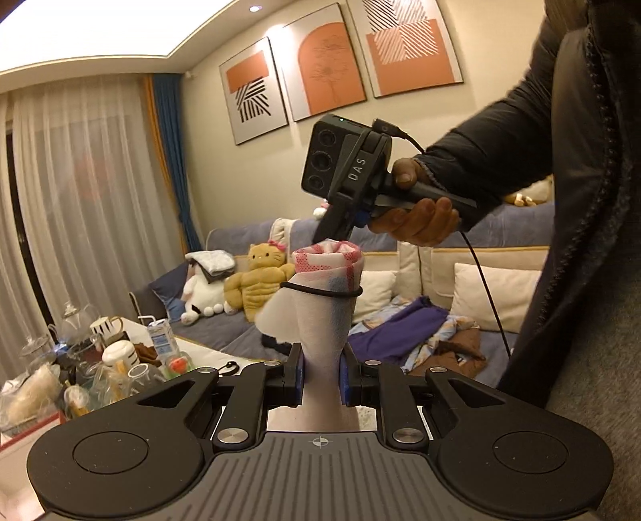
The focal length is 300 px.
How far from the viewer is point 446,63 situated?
1209mm

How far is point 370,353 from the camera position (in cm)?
111.6

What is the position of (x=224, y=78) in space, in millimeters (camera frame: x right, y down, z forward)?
(-767, -1594, 1910)

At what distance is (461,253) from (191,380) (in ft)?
4.53

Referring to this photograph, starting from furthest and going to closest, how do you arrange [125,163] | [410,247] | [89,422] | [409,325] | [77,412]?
[125,163] → [410,247] → [409,325] → [77,412] → [89,422]

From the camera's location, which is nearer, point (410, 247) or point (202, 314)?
point (410, 247)

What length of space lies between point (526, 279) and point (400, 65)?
1.30 metres

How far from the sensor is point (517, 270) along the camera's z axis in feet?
3.63

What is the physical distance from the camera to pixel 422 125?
144.2 cm

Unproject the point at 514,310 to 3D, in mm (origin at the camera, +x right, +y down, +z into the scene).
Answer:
(800, 128, 1050)

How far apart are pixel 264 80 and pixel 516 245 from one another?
74.84 inches

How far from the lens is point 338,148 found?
0.28 m

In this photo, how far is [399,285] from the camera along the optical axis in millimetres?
1437

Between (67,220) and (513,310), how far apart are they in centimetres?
270.0

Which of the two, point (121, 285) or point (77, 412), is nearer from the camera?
point (77, 412)

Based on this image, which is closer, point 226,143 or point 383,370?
point 383,370

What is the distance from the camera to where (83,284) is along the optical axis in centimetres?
167.9

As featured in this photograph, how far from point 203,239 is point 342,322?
2689mm

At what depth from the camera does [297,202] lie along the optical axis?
2.01 metres

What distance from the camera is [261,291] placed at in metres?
1.77

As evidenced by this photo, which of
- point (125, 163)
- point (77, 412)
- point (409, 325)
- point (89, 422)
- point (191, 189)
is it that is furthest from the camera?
point (191, 189)

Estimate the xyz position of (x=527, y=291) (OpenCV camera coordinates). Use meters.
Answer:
(0.850, 0.048, 1.028)

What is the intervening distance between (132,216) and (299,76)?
1.63 meters
